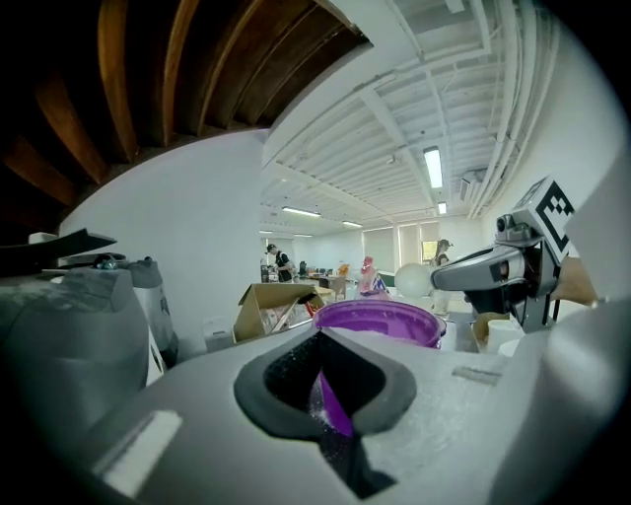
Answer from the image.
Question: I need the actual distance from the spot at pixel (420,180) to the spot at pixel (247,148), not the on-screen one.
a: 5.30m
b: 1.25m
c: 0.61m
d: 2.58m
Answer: d

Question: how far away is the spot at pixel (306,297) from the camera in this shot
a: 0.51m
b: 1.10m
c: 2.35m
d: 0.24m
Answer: b

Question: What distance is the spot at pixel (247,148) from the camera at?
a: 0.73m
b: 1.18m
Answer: b

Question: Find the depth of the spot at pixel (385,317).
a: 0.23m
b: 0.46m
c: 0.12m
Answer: a

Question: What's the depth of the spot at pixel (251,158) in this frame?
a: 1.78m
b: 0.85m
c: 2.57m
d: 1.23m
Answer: d

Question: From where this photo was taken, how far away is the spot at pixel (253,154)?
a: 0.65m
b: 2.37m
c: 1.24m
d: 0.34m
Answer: c

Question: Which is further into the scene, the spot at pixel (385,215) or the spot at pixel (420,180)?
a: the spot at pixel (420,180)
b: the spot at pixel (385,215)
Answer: b

